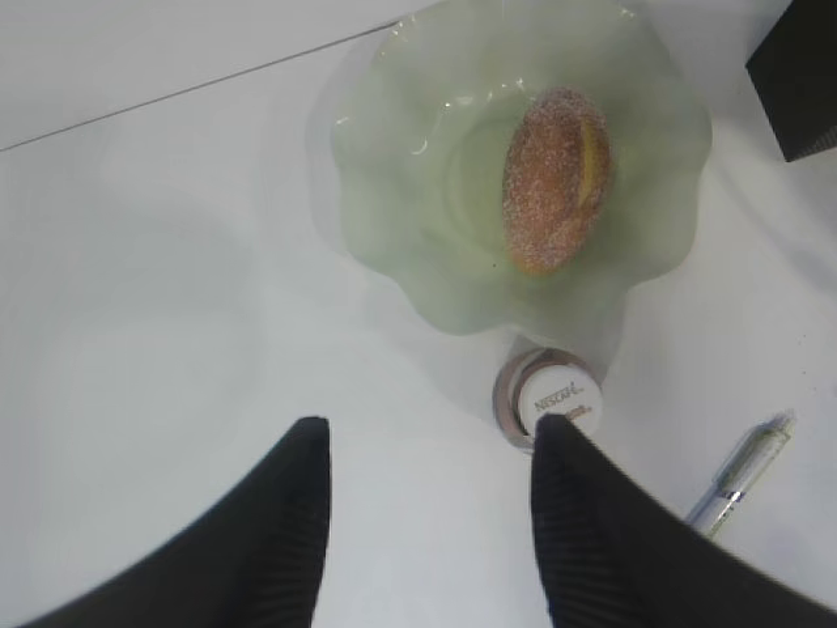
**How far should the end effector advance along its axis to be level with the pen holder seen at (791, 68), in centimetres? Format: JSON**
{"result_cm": 29}

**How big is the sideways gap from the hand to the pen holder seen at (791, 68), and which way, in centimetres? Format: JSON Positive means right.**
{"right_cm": 21}

